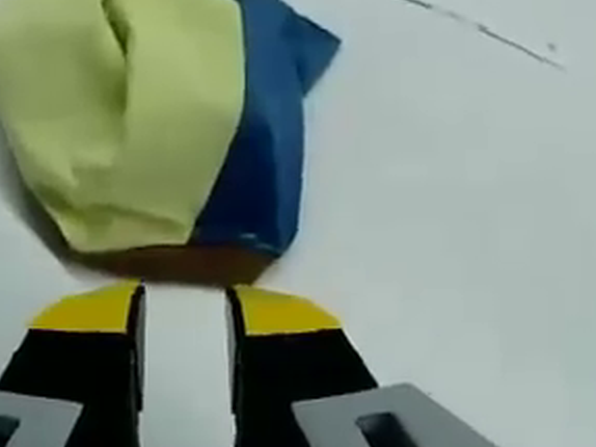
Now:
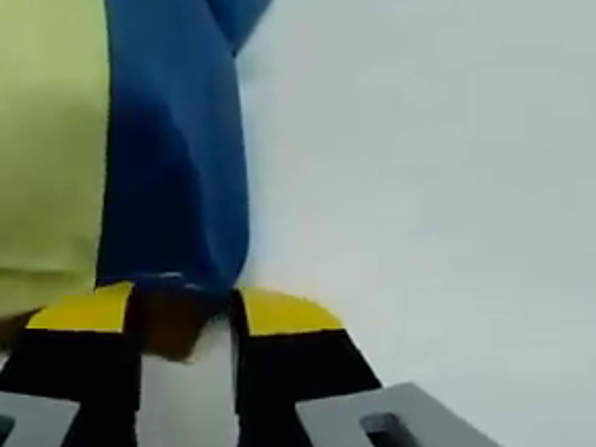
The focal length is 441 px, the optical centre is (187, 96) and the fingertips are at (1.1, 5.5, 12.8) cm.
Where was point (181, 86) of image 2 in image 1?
[281, 122]
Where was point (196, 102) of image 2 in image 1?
[287, 133]
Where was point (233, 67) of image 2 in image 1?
[302, 109]
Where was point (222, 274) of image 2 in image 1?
[283, 242]
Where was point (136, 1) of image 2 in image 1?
[262, 58]
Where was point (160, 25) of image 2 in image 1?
[273, 82]
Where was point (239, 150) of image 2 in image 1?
[301, 163]
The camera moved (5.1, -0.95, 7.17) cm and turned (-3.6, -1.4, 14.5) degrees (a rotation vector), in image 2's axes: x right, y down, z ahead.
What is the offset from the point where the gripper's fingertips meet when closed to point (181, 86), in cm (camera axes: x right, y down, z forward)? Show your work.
Same point in image 1: (281, 122)
Lens distortion: small
With the camera's turn undone = (281, 122) rotated by (3.6, 1.4, -14.5) degrees = (292, 69)
Disparity in x = 292 − 181 = 111 px
Pixels from centre = 292 − 187 = 105 px
Depth = (focal length × move right − pixels from centre × move ahead) / disparity = (441 × 5.1 − 105 × 7.17) / 111 = (2249.1 − 752.85) / 111 = 1496.25 / 111 = 13.5 cm
Right of the camera = (x − centre x) × depth / focal length = (181 − 187) × 13.5 / 441 = -0.2 cm
Down from the camera = (y − centre y) × depth / focal length = (86 − 96) × 13.5 / 441 = -0.3 cm
Offset = (right, down, depth) − fingertips = (-0.2, -0.3, 13.5) − (1.1, 5.5, 12.8) = (-1.3, -5.8, 0.7) cm
Would the fingertips close on that exact spot? no
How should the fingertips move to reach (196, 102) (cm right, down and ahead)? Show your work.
Same point in image 1: (287, 133)
Lens distortion: small
With the camera's turn undone = (287, 133) rotated by (3.6, 1.4, -14.5) degrees = (301, 78)
Disparity in x = 301 − 196 = 105 px
Pixels from centre = 301 − 187 = 114 px
Depth = (focal length × move right − pixels from centre × move ahead) / disparity = (441 × 5.1 − 114 × 7.17) / 105 = (2249.1 − 817.38) / 105 = 1431.72 / 105 = 13.6 cm
Right of the camera = (x − centre x) × depth / focal length = (196 − 187) × 13.6 / 441 = 0.3 cm
Down from the camera = (y − centre y) × depth / focal length = (102 − 96) × 13.6 / 441 = 0.2 cm
Offset = (right, down, depth) − fingertips = (0.3, 0.2, 13.6) − (1.1, 5.5, 12.8) = (-0.8, -5.3, 0.8) cm
Would the fingertips close on that exact spot? no
